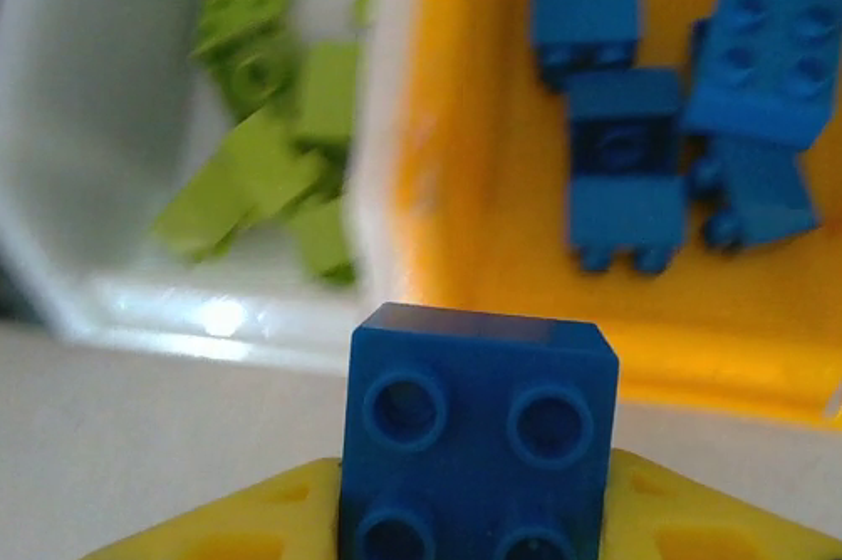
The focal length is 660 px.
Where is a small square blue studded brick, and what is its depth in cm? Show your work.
Location: (480, 426)
Endpoints: (345, 442), (607, 468)
Size in pixels = √((607 − 345)² + (468 − 442)²) = 263 px
Actual size ≈ 3.1 cm
Distance from the camera = focal length × actual size / size in pixels = 660 × 3.1 / 263 = 7.8 cm
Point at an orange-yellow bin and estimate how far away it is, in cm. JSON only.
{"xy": [722, 336], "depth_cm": 15.8}
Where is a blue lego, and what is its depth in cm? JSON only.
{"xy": [587, 20], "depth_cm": 18.7}
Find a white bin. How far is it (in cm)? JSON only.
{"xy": [91, 116], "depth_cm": 20.2}
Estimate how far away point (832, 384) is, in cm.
15.6
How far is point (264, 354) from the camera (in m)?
0.196
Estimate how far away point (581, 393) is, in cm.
7.5
